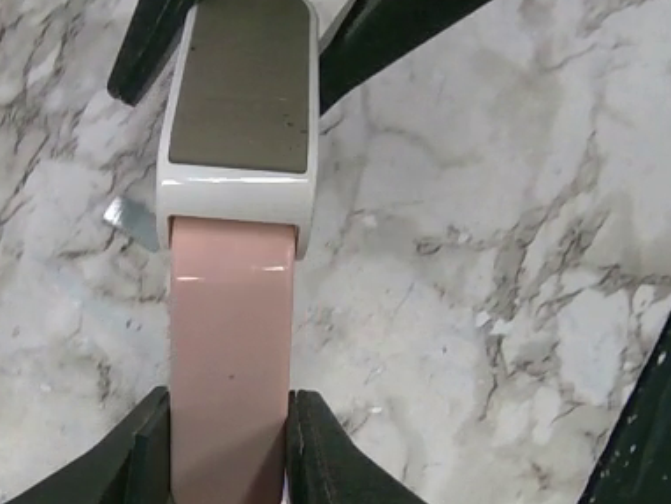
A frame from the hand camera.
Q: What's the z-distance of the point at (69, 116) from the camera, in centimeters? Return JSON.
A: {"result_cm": 27}
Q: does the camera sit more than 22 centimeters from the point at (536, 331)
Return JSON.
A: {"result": true}
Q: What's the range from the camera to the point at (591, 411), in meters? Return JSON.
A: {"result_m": 0.33}
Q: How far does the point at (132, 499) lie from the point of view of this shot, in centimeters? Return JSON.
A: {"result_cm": 8}
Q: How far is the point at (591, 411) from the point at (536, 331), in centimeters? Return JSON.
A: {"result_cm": 5}
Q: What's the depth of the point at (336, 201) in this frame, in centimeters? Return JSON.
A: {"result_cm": 31}
